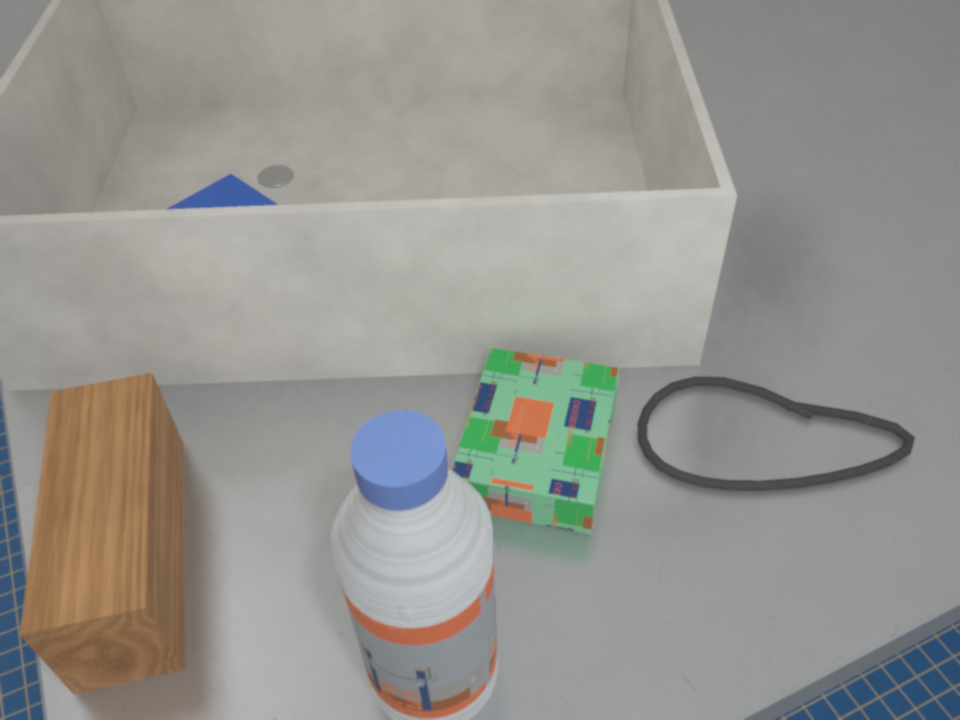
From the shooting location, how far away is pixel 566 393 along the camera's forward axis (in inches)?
18.45

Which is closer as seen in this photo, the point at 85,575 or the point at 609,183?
the point at 85,575

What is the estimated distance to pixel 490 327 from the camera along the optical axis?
1.609 feet

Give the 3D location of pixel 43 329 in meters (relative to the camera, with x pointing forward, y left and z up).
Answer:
(0.484, 0.235, 0.016)

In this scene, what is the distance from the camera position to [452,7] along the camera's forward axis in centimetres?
66.1

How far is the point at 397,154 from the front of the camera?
2.175ft

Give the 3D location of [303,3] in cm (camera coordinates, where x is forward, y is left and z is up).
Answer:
(65.6, 12.9, 26.1)

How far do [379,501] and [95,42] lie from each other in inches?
20.27

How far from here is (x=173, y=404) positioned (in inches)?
20.03

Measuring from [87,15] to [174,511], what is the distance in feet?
1.282

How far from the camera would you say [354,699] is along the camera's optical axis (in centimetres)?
39.1

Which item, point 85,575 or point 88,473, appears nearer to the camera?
point 85,575

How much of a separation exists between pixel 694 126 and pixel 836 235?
167mm

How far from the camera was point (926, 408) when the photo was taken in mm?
490

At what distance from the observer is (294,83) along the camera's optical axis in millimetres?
703

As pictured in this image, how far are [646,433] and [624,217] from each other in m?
0.118

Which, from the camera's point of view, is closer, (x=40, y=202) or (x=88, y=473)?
(x=88, y=473)

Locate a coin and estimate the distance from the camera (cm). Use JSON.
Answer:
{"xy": [275, 176], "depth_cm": 64.6}
